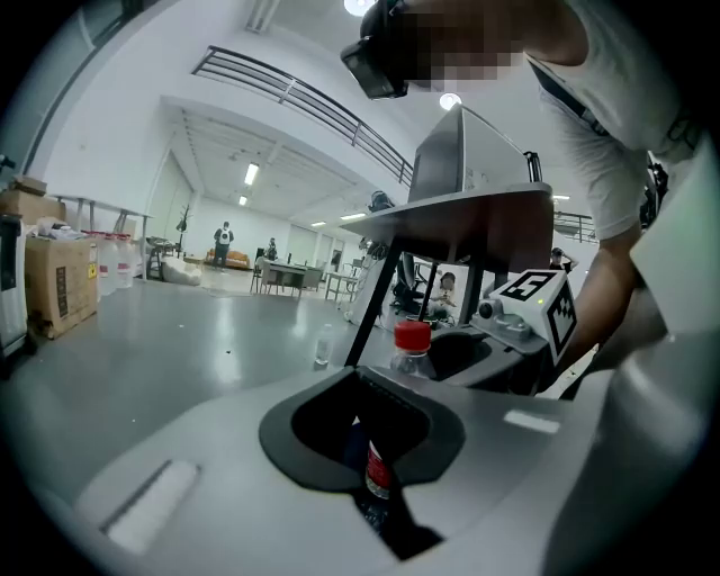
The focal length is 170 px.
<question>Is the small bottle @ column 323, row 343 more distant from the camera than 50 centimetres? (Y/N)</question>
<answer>Y</answer>
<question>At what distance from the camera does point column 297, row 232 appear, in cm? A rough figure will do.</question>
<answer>701 centimetres</answer>
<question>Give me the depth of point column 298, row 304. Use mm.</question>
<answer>2277 millimetres</answer>
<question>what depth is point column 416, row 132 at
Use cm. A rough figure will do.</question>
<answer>387 centimetres</answer>
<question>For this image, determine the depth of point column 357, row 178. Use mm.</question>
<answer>3006 millimetres</answer>
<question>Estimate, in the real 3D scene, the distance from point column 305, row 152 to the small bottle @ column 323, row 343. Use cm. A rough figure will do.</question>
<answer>301 centimetres</answer>
